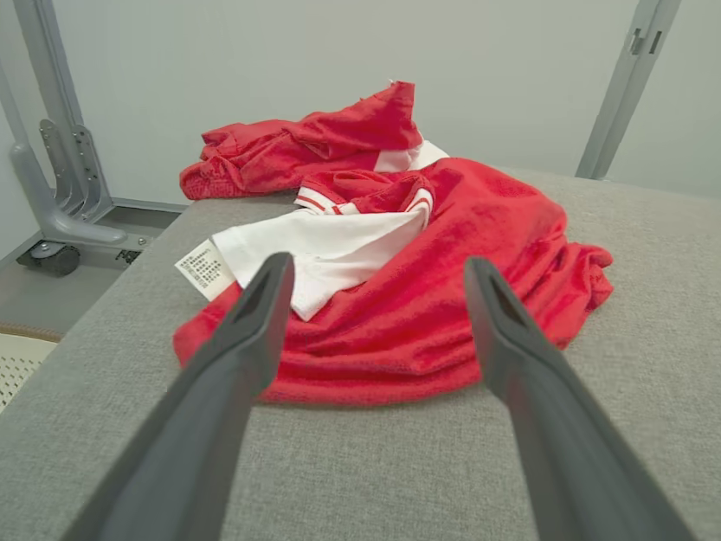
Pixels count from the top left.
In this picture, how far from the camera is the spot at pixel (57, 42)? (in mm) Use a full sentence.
Relative to the camera, the spot at pixel (57, 42) sits at a depth of 676 millimetres.
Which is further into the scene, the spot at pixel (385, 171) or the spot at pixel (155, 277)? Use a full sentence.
Comparing how far the spot at pixel (385, 171) and the spot at pixel (155, 277) are from the camera, the farther is the spot at pixel (385, 171).
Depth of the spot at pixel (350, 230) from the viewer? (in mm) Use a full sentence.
The camera's distance to the spot at pixel (350, 230) comes out to 254 millimetres.
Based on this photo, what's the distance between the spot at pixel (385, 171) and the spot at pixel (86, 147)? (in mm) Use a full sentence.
In the real scene, the spot at pixel (385, 171) and the spot at pixel (86, 147) are separated by 703 millimetres, point to point.
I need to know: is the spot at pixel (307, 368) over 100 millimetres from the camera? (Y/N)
Y
